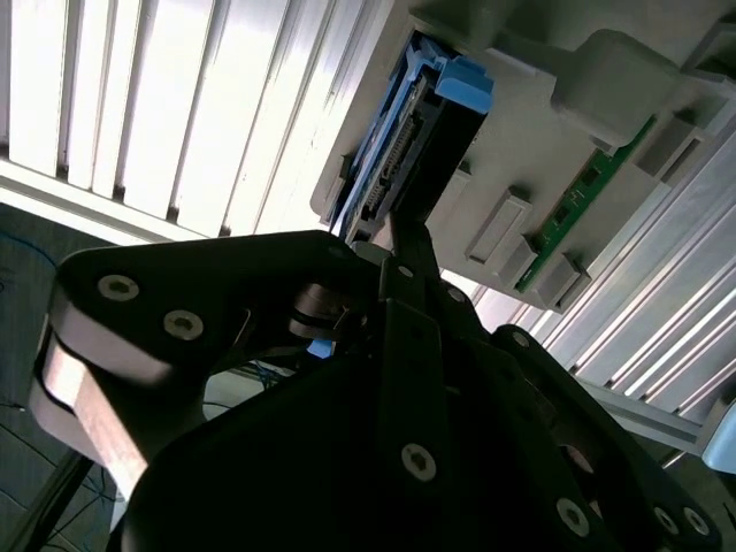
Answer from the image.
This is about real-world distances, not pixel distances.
Prompt: How far is pixel (634, 315) from pixel (270, 261)? A rough figure will do.
Response: Around 14 in

Prompt: Find the depth of pixel (270, 261). A rough figure will do.
Response: Around 4 in

Prompt: Which lies at a shorter distance from the camera: pixel (590, 23) or pixel (614, 251)?
Response: Pixel (590, 23)

Prompt: In this image, which is closer: pixel (634, 315) or pixel (69, 400)?
Response: Pixel (69, 400)

